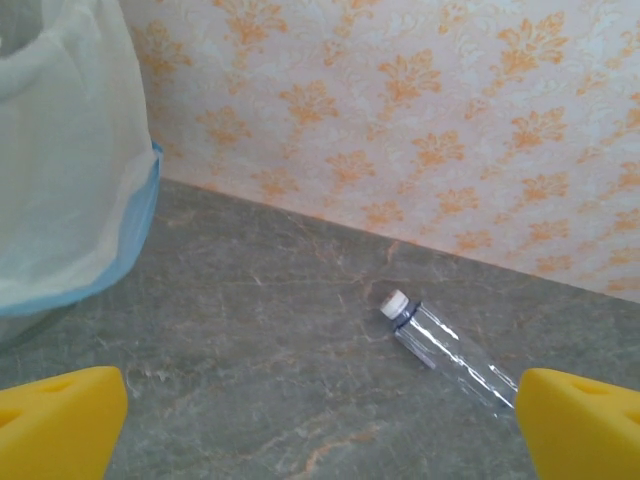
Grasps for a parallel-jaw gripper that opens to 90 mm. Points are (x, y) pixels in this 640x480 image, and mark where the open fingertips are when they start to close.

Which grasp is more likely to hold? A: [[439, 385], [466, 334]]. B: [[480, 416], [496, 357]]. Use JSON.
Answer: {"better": "A", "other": "off_balance"}

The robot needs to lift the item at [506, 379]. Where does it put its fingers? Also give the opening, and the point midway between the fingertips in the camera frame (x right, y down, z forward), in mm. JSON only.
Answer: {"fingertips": [[419, 298], [419, 364]], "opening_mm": 81, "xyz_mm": [122, 104, 459]}

